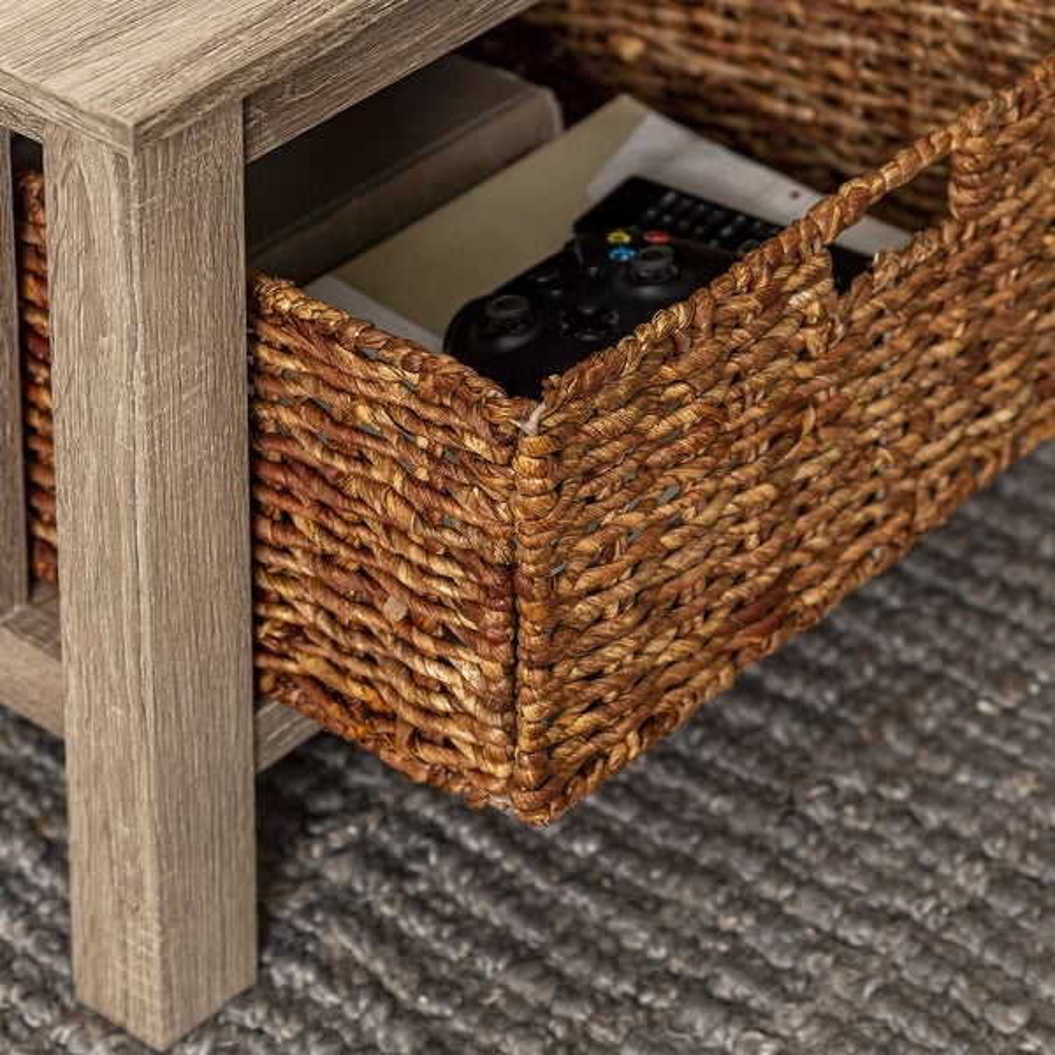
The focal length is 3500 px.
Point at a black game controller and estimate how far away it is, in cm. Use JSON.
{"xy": [577, 305], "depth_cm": 168.6}
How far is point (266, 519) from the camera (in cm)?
160.1
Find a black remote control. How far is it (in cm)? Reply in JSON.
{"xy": [698, 222], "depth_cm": 182.9}
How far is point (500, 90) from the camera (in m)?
1.93
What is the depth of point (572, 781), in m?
1.61
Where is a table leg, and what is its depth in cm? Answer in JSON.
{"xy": [157, 570], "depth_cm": 154.7}
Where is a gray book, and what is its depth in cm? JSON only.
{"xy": [387, 164], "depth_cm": 186.2}
